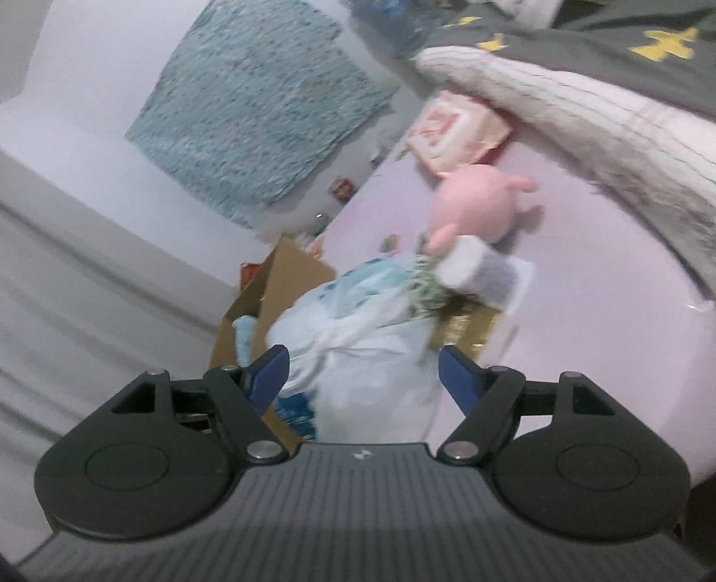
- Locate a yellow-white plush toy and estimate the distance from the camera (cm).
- Not in the image.
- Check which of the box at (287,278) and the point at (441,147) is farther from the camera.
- The box at (287,278).
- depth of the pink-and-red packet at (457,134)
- Approx. 37.1 centimeters.
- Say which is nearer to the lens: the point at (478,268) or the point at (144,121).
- The point at (478,268).
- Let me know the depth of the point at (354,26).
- Approx. 137.7 centimeters.
